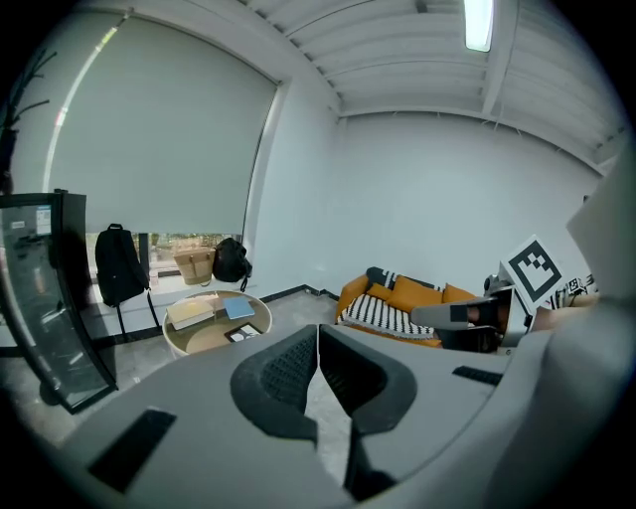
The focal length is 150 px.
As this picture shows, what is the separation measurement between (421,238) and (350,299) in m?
1.124

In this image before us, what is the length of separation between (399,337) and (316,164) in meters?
2.179

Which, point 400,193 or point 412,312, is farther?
point 400,193

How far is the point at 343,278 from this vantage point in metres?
2.164

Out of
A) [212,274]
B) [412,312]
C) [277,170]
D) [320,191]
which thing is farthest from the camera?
[320,191]

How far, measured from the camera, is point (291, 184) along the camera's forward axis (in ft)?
5.380

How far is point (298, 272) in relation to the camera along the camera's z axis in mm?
2181

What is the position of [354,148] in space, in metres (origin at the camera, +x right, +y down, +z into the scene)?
(0.563, -1.538, 1.948)

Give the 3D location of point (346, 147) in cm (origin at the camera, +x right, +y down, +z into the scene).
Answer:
(45.7, -159.6, 201.0)

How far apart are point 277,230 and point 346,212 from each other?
1.011 metres

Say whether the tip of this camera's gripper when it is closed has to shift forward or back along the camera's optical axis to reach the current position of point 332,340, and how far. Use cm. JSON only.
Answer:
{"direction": "back", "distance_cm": 2.0}

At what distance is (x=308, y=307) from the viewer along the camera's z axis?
1946 mm

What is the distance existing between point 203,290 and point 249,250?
24.29 inches

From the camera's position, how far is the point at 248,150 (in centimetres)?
131.5

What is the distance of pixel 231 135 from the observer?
3.652 feet

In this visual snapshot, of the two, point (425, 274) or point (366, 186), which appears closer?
point (425, 274)

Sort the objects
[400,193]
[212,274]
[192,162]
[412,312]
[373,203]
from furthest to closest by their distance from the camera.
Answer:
[373,203], [400,193], [212,274], [192,162], [412,312]

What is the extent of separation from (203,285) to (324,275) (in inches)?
64.92

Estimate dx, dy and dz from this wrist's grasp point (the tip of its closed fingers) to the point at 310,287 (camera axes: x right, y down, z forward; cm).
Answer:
(-10.3, 53.0, 228.1)

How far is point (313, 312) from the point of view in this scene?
1.844 m

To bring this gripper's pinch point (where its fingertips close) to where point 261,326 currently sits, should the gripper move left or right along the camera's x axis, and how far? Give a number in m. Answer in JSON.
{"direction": "left", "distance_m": 0.320}

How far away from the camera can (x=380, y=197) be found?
181.6 centimetres

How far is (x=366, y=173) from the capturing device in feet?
6.197

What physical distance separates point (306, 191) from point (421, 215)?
57.43 inches

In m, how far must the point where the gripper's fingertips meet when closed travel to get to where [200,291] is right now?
1.400

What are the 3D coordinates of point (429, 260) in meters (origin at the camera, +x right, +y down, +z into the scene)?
(1.335, 0.108, 1.527)

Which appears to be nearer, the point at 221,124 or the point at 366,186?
the point at 221,124
